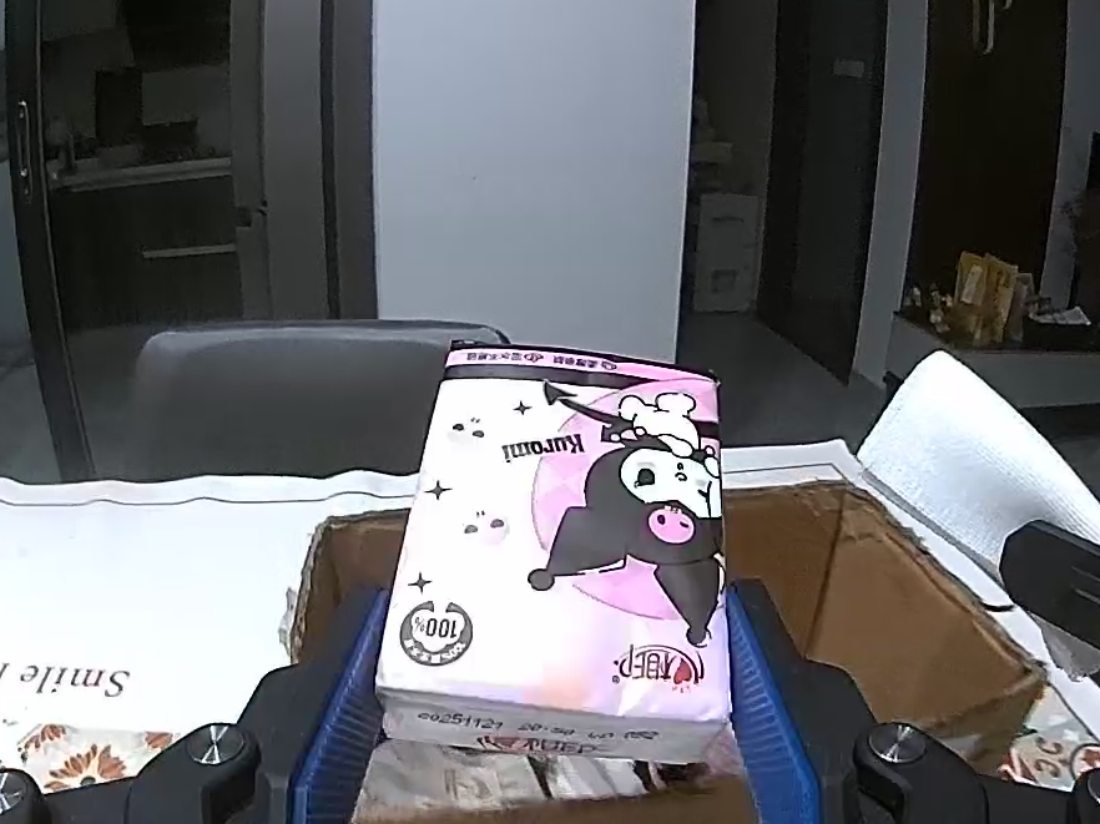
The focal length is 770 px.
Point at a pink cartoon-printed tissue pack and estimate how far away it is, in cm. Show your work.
Pixel: (559, 571)
Edges: (403, 544), (722, 562)
Apparent size = sqrt((722 - 403)^2 + (562 - 544)^2) = 320 px
Physical size ≈ 4.9 cm
Distance from the camera = focal length * physical size / apparent size = 770 * 4.9 / 320 = 11.8 cm
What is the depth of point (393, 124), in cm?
128.3
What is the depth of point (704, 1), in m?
3.507
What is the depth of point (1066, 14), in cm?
209.0
